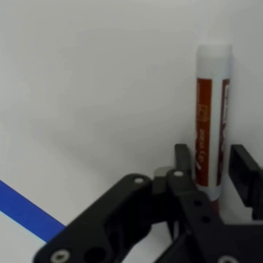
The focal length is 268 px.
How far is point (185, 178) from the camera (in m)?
0.12
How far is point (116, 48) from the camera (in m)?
0.16
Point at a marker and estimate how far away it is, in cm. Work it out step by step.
Pixel: (214, 109)
Opposite edges: (195, 124), (226, 126)
Apparent size = √((226 − 195)² + (126 − 124)²) = 31 px
Actual size ≈ 1.8 cm
Depth = focal length × actual size ÷ apparent size = 268 × 1.8 ÷ 31 = 15.6 cm
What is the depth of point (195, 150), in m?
0.16
